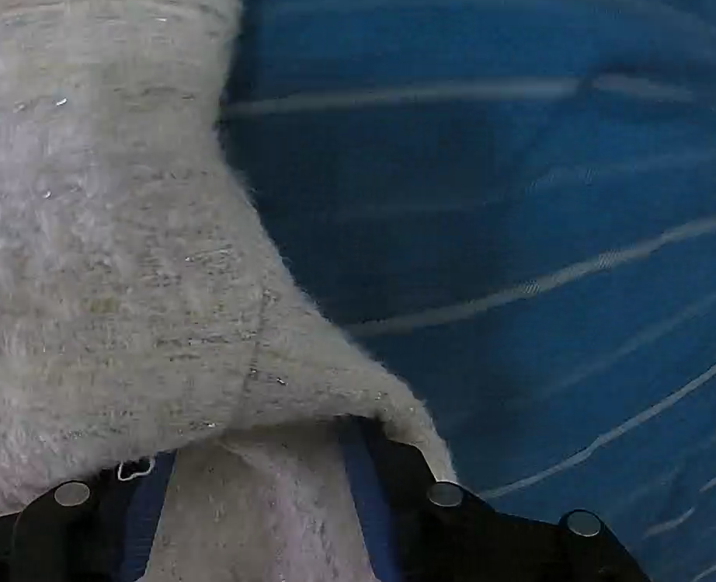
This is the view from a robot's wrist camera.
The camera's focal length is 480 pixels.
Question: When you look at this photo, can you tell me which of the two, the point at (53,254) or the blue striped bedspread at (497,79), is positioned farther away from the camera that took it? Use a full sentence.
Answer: Given the point at (53,254) and the blue striped bedspread at (497,79), the farther one from the lens is the blue striped bedspread at (497,79).

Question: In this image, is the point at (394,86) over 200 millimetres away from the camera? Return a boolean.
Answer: false

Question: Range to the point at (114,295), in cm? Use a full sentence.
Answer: The camera sees the point at (114,295) at a depth of 8.7 centimetres.

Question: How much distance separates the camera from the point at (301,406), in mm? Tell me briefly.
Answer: The depth of the point at (301,406) is 95 millimetres.

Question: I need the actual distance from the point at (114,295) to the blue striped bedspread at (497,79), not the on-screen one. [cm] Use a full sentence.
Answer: A string stretched from the point at (114,295) to the blue striped bedspread at (497,79) would measure 13.8 centimetres.

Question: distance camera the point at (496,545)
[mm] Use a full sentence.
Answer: Looking through the camera, the point at (496,545) is about 69 millimetres away.

